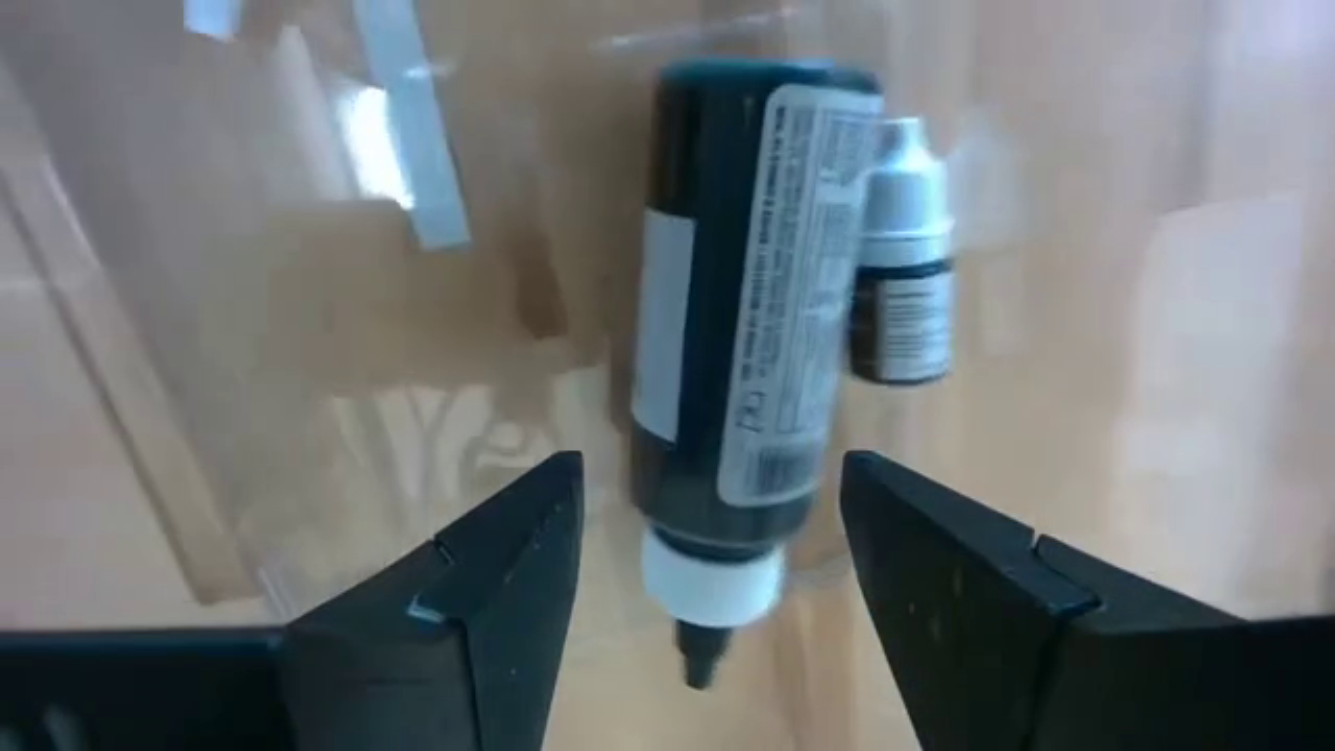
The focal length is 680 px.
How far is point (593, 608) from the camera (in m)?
0.160
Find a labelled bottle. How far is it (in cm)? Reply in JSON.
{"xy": [762, 124], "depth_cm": 9.1}
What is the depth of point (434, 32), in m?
0.114
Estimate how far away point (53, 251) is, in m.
0.114
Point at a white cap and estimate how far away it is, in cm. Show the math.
Location: (712, 593)
Edges: (642, 573), (781, 591)
Size in the image = √((781 − 642)² + (591 − 573)²) = 140 px
Real size ≈ 2.6 cm
Distance = focal length × real size ÷ size in the image = 680 × 2.6 ÷ 140 = 12.6 cm
